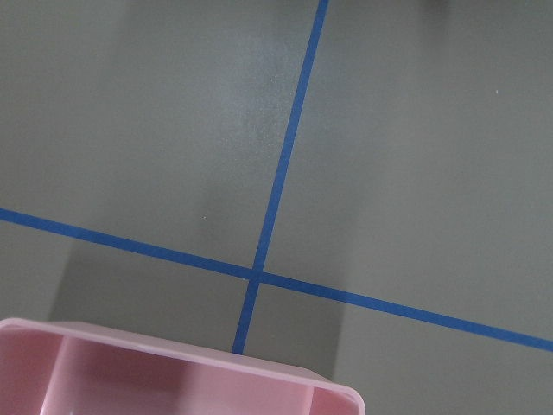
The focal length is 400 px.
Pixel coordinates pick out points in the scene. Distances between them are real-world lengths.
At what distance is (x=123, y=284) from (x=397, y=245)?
0.863ft

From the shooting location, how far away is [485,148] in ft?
1.413

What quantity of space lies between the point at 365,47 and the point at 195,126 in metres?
0.204

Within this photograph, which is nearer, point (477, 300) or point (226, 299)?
point (226, 299)

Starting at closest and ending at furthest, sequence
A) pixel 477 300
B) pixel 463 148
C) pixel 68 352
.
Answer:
pixel 68 352
pixel 477 300
pixel 463 148

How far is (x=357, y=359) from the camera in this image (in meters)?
0.374

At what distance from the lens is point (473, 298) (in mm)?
398

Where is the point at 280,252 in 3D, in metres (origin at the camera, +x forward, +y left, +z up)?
(0.384, -0.003, -0.044)

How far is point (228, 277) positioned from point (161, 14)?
281 millimetres

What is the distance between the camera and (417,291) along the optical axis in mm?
393

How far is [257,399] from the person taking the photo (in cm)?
35.4

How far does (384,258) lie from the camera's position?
0.395 m

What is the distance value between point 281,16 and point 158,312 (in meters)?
0.328

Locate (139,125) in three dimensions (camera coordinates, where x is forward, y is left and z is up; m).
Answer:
(0.391, 0.135, 0.079)

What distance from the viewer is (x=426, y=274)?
1.303 ft

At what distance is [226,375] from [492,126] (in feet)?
1.236

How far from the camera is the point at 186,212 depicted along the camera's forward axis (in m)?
0.381

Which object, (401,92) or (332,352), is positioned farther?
(401,92)

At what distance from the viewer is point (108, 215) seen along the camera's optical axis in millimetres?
372

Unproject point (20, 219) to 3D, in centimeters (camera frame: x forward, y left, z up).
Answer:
(36.2, 23.4, -1.2)

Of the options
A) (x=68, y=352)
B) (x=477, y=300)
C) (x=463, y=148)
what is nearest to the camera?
(x=68, y=352)

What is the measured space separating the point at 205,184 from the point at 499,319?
0.321 metres

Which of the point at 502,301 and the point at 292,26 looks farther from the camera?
the point at 292,26
